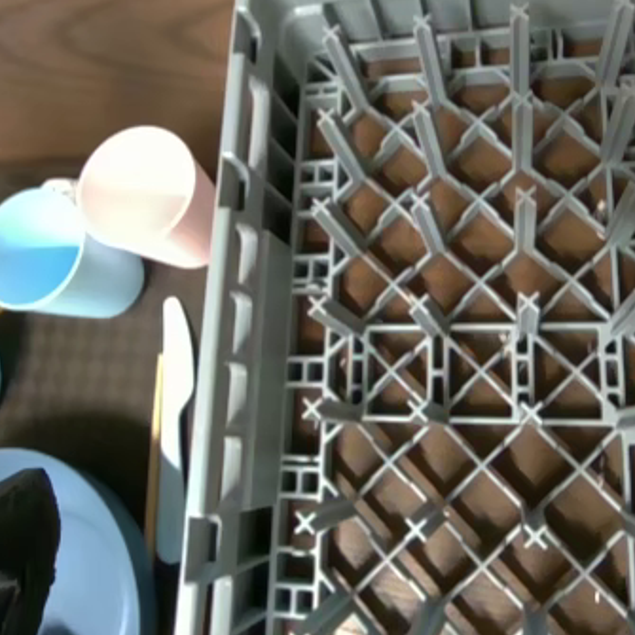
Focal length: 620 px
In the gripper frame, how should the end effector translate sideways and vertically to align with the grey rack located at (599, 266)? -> Right by 13.1 cm, down by 6.7 cm
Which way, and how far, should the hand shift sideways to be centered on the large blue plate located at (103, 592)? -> Left by 17.6 cm
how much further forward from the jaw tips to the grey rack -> 27.0 cm
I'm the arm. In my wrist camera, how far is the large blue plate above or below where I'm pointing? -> Down by 26.6 cm
